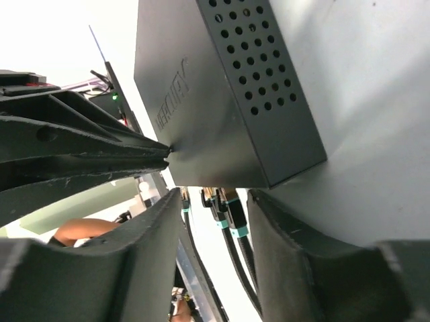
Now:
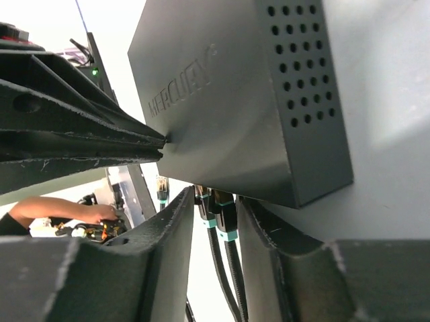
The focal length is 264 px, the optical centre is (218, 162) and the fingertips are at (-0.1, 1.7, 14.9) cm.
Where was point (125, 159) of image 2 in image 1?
[135, 171]
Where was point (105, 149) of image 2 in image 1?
[116, 164]
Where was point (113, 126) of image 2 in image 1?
[120, 143]
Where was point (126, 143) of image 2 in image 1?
[133, 156]
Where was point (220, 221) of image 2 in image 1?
[229, 219]
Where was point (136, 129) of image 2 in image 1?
[141, 143]
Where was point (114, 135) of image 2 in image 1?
[122, 151]
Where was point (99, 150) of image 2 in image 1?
[111, 165]
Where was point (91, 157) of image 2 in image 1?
[104, 172]
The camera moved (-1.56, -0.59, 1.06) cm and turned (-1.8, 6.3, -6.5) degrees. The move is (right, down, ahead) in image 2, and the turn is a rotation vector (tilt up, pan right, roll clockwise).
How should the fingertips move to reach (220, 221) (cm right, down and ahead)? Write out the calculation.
Same point in image 1: (229, 219)
Lens distortion: small
Without the rotation = (229, 219) rotated by (1.8, -6.3, 6.5) degrees = (194, 210)
Disparity in x = 194 - 220 = -26 px
Pixels from centre = 194 - 218 = -24 px
Depth = (focal length * move right - pixels from centre * move ahead) / disparity = (264 * (-1.56) - (-24) * 1.06) / (-26) = (-411.84 - (-25.44)) / (-26) = -386.4 / (-26) = 14.9 cm
Right of the camera = (x - centre x) * depth / focal length = (220 - 218) * 14.9 / 264 = 0.1 cm
Down from the camera = (y - centre y) * depth / focal length = (221 - 162) * 14.9 / 264 = 3.3 cm
From the fingertips = (right, down, depth) - fingertips = (0.1, 3.3, 14.9) - (-0.1, 1.7, 14.9) = (0.2, 1.6, 0.0) cm
If I closed now, would that point be between the fingertips? maybe
